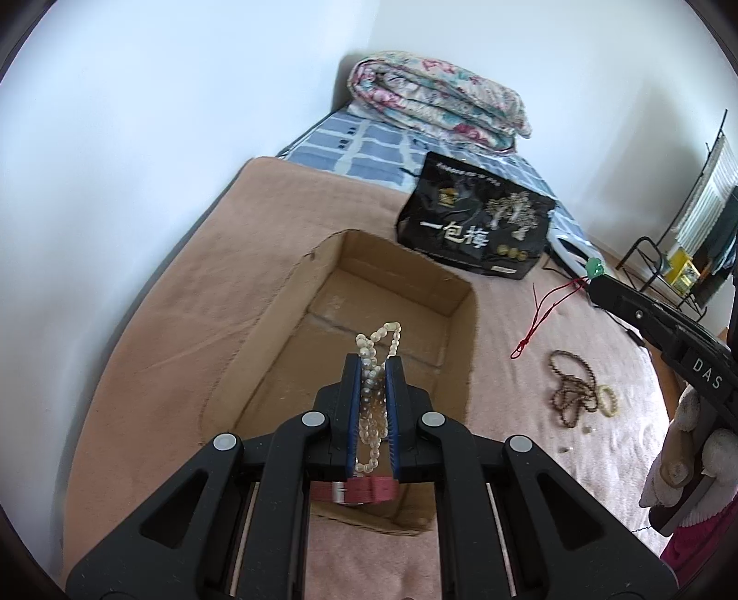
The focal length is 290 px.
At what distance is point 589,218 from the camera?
1.524 metres

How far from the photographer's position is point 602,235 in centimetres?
158.7

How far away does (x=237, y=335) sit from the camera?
262mm

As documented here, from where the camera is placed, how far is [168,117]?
0.205 m

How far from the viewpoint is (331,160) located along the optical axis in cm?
59.8

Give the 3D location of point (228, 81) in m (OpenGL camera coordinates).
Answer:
(-0.199, 0.302, -0.274)

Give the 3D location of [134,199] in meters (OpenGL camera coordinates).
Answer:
(-0.245, 0.102, -0.208)

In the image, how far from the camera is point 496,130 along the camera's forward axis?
0.901 m

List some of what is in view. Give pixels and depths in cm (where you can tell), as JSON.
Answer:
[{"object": "open cardboard box", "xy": [463, 333], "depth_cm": 28.4}, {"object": "pearl necklace", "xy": [370, 353]}]

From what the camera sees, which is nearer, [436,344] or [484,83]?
[436,344]

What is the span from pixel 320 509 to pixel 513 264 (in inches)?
16.61

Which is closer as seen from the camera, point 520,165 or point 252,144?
point 252,144

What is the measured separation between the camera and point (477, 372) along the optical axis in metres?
0.305

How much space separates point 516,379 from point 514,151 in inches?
41.26

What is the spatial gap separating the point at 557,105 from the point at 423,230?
5.091 feet

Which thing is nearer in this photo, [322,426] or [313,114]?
[322,426]

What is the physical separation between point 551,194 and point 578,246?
53.0cm

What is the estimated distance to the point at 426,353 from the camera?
301 mm
